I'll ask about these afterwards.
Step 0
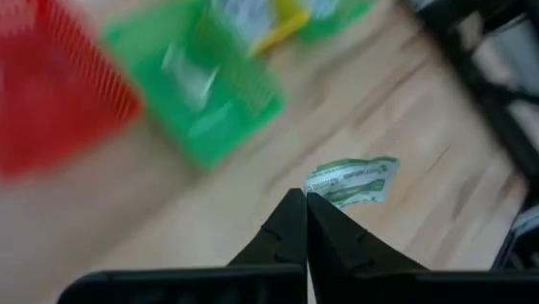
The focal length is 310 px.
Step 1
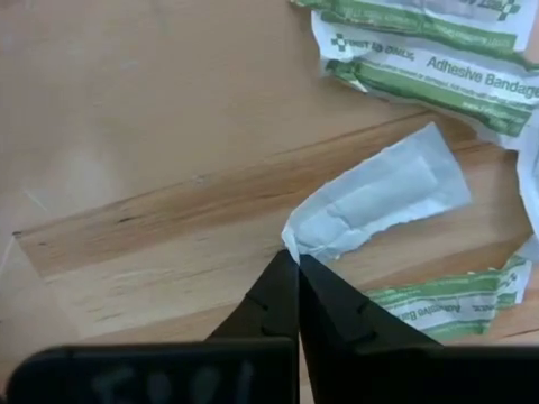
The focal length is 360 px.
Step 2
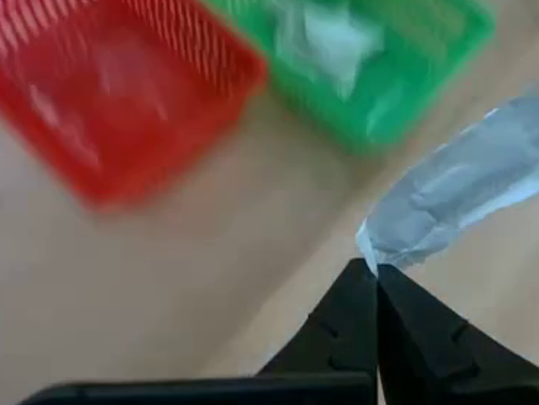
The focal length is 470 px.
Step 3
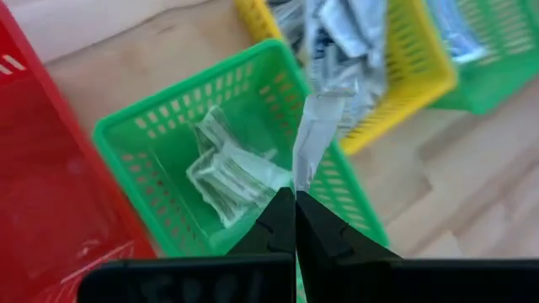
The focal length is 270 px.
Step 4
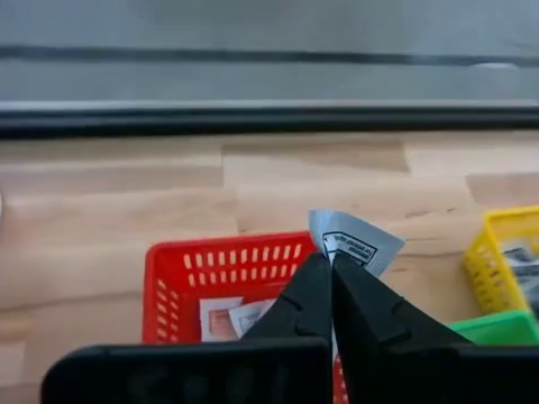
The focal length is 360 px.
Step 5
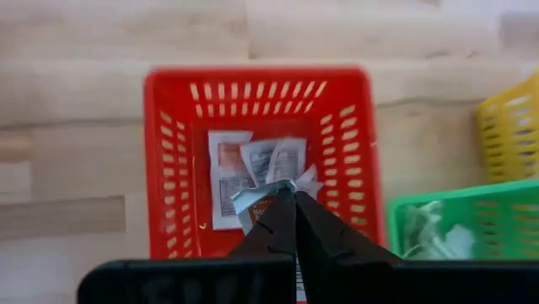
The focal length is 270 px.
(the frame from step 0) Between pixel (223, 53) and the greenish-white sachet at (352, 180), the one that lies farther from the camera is pixel (223, 53).
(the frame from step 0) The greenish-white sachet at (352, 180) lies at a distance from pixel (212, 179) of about 23.1 cm.
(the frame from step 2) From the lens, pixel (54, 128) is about 29.0 cm away.
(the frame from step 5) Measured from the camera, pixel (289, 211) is 8.5 cm away.
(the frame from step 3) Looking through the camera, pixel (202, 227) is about 19.6 cm away.
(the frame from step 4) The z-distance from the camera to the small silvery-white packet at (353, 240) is 12.9 cm.
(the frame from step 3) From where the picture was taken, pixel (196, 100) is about 16.4 cm away.
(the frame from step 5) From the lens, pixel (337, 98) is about 16.3 cm away.
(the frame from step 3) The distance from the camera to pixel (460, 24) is 24.7 cm.
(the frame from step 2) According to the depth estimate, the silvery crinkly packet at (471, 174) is 9.8 cm from the camera.
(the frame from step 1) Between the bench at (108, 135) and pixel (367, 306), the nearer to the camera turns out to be pixel (367, 306).
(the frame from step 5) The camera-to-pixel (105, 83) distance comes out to 17.9 cm.
